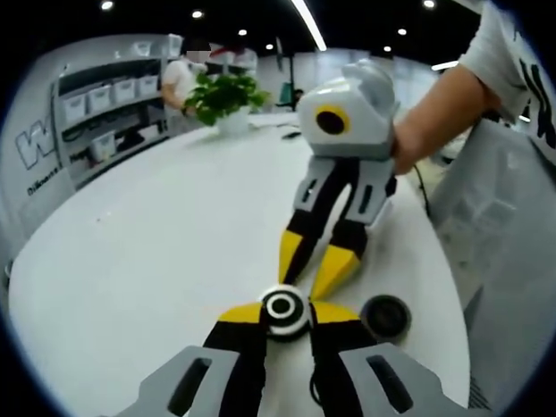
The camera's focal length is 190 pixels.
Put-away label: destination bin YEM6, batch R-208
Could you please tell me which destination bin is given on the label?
The destination bin on the label is YEM6.

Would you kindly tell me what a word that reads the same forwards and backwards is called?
A word that reads the same forwards and backwards is called a palindrome.

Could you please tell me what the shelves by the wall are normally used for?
Shelves are normally used for storing things and keeping them organised.

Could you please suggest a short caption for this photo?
Two grippers meeting at a table

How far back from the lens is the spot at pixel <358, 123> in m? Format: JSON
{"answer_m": 0.121}

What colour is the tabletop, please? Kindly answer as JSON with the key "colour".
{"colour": "white"}

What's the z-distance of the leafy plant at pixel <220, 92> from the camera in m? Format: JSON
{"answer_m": 0.617}

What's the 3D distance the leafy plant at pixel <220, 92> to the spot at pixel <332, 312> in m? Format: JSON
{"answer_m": 0.779}

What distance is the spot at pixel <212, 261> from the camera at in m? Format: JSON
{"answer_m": 0.182}

